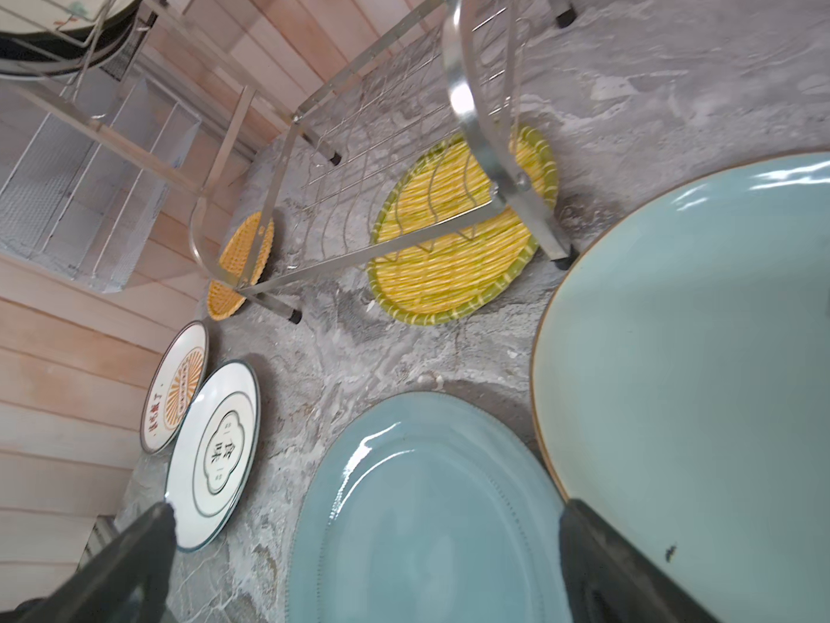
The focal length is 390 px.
Which way, left or right, should you tell someone standing behind the camera and facing the same way to turn so the celadon plate near (742,384) is straight ahead?
a: left
b: right
=> b
If you counted objects on each side of the photo's vertical midline, which side's count, left or right, would include the cream plate near (211,462)?
a: right
b: left
=> b
